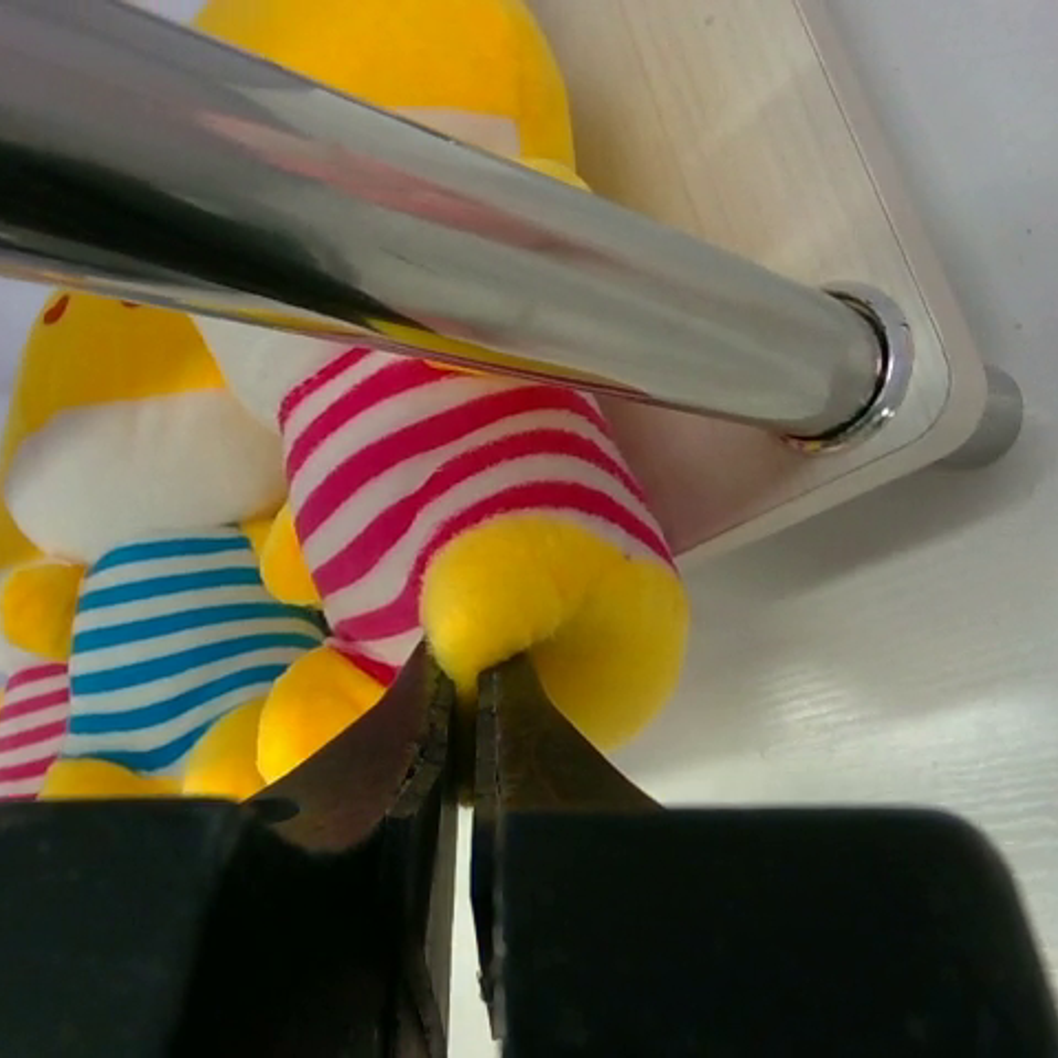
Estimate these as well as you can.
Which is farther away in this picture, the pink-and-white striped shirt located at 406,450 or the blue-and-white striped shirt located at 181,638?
blue-and-white striped shirt
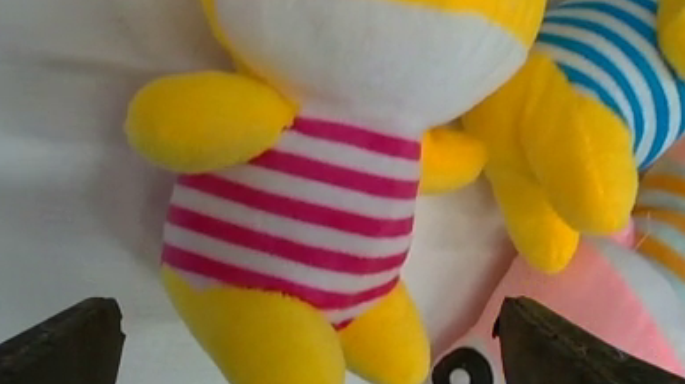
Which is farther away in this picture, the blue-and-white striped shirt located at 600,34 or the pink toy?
pink toy
